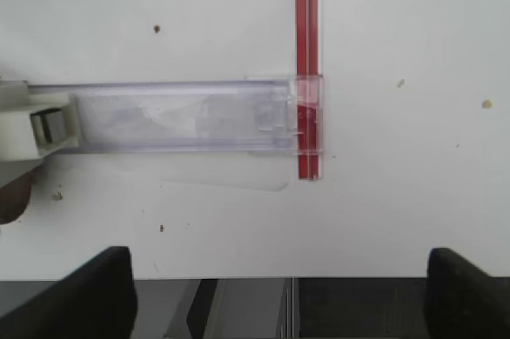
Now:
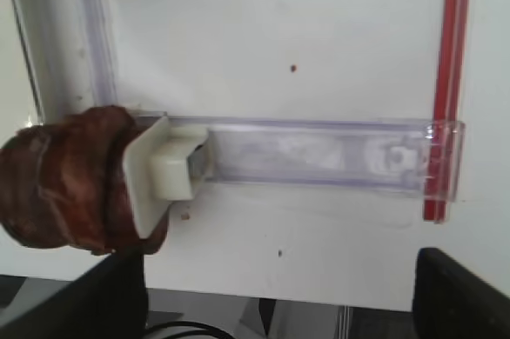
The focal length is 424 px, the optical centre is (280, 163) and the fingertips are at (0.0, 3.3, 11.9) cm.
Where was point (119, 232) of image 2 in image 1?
out of view
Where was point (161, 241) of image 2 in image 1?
[16, 212]
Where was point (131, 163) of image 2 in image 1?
out of view
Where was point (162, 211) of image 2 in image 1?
[14, 176]
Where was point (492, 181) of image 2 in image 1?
[358, 134]
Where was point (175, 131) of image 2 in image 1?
[33, 98]
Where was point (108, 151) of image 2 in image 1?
out of view
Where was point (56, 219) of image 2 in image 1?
out of view
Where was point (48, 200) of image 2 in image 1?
out of view
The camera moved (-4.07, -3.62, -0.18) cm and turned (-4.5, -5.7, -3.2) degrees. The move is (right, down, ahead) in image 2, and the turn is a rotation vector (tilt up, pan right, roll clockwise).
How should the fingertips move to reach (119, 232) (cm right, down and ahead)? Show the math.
In image 1: out of view, so can't triangulate
Depth ~ 17.4 cm
Right of the camera = (x - centre x) * depth / focal length = (119 - 280) * 17.4 / 424 = -6.6 cm
Down from the camera = (y - centre y) * depth / focal length = (232 - 163) * 17.4 / 424 = 2.8 cm
From the fingertips = (right, down, depth) - fingertips = (-6.6, 2.8, 17.4) - (0.0, 3.3, 11.9) = (-6.6, -0.5, 5.5) cm
Would the fingertips close on that exact spot? no
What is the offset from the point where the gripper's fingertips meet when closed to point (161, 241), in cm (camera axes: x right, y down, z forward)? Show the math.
In image 1: (16, 212)
Lens distortion: small
Without the rotation = (16, 212) rotated by (4.5, 5.7, 3.2) degrees = (71, 164)
Parallax in x = 71 - 161 = -90 px
Pixels from centre = 71 - 280 = -209 px
Depth = (focal length * move right - pixels from centre * move ahead) / parallax = (424 * (-4.07) - (-209) * (-0.18)) / (-90) = (-1725.68 - 37.62) / (-90) = -1763.3 / (-90) = 19.6 cm
Right of the camera = (x - centre x) * depth / focal length = (161 - 280) * 19.6 / 424 = -5.5 cm
Down from the camera = (y - centre y) * depth / focal length = (241 - 163) * 19.6 / 424 = 3.6 cm
From the fingertips = (right, down, depth) - fingertips = (-5.5, 3.6, 19.6) - (0.0, 3.3, 11.9) = (-5.5, 0.3, 7.7) cm
Would the fingertips close on that exact spot? no
